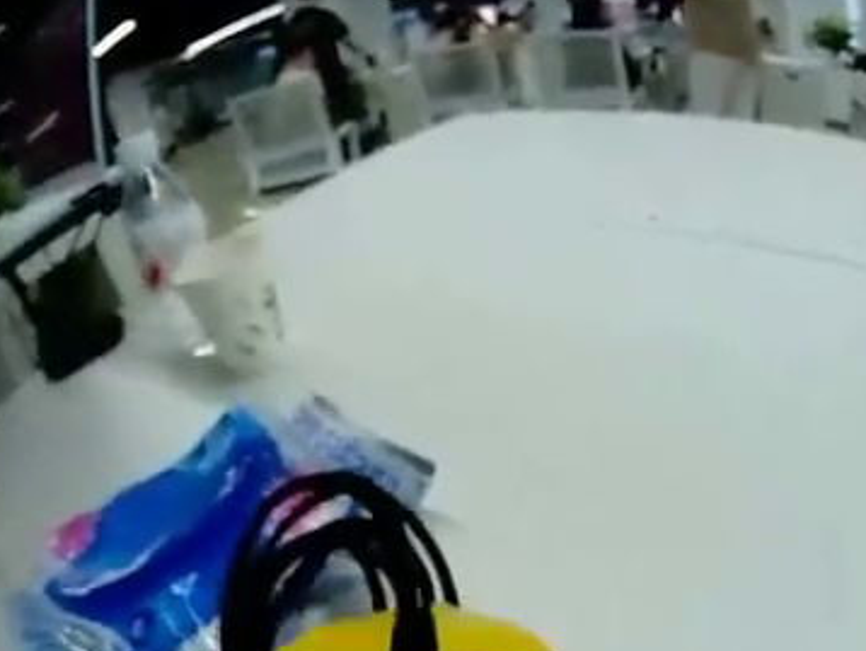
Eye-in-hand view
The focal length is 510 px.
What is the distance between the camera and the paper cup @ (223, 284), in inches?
11.7 inches
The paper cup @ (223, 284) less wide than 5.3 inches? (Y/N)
Y
